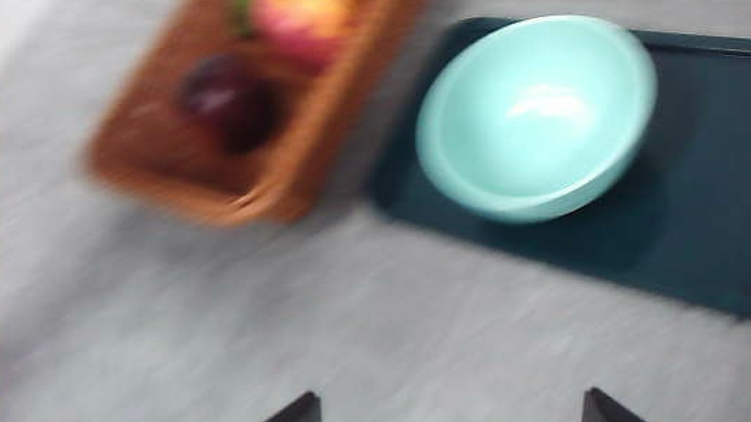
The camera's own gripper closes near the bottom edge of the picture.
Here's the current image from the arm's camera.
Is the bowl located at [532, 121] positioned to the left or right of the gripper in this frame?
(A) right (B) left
(A) right
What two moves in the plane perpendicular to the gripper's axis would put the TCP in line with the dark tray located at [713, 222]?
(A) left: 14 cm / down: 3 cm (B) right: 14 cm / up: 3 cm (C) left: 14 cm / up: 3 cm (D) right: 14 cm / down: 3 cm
(D) right: 14 cm / down: 3 cm
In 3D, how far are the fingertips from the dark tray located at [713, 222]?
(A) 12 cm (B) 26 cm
(B) 26 cm
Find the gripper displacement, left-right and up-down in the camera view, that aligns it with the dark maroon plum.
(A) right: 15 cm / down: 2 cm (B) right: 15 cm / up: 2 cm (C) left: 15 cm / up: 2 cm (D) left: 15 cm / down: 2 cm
(C) left: 15 cm / up: 2 cm
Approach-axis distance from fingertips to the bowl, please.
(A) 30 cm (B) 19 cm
(A) 30 cm
